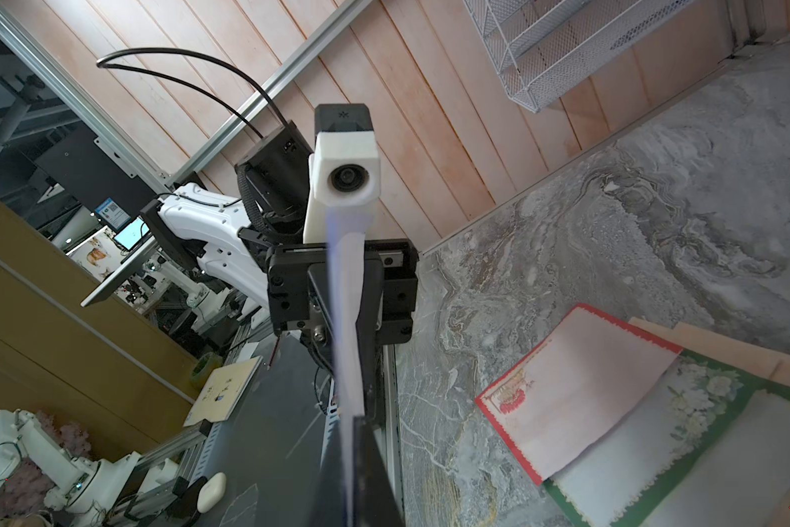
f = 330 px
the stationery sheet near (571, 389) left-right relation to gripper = right
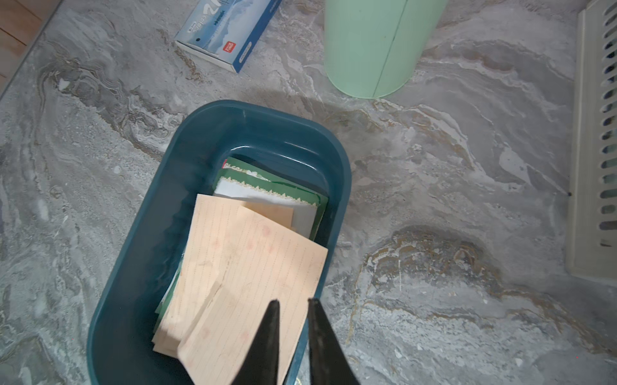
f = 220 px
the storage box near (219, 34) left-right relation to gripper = left
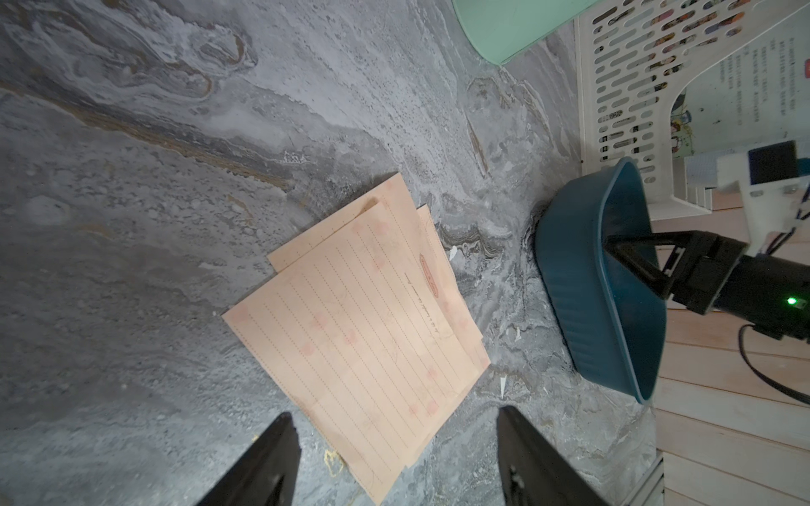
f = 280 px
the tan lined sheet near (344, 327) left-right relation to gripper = left
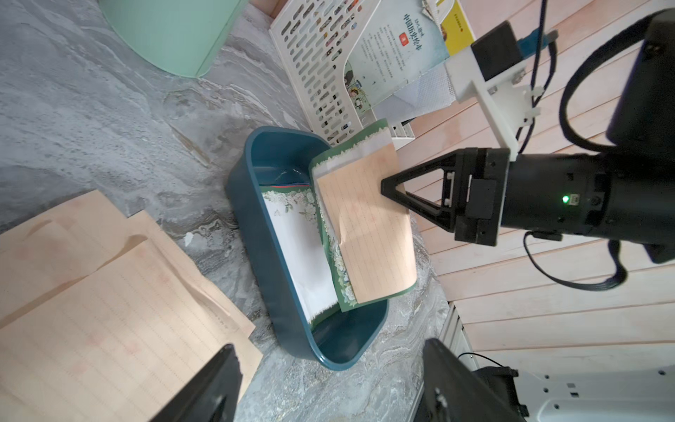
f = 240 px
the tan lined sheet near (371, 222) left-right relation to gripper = right
